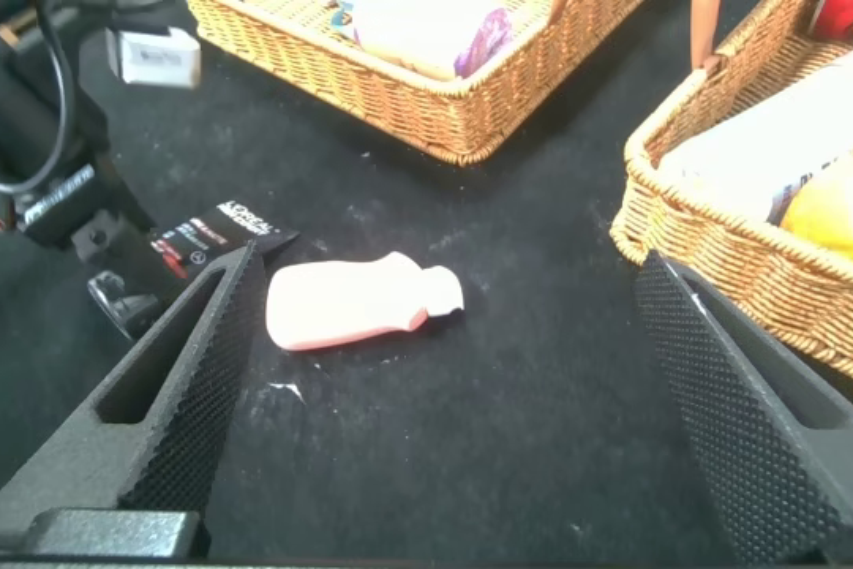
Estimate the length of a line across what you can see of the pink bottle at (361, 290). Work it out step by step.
True span ≈ 4.6 cm
Opposite edges: (357, 263), (368, 337)
Span in pixels = √((368 - 357)² + (337 - 263)²) = 75 px
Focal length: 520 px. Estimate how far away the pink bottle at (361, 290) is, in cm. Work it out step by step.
Depth = focal length · true span / span in pixels = 520 · 4.6 / 75 = 31.9 cm
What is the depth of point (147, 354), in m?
0.091
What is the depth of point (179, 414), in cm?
8.3
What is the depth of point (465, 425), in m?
0.275
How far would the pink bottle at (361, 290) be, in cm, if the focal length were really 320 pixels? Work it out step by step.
Depth = focal length · true span / span in pixels = 320 · 4.6 / 75 = 19.6 cm
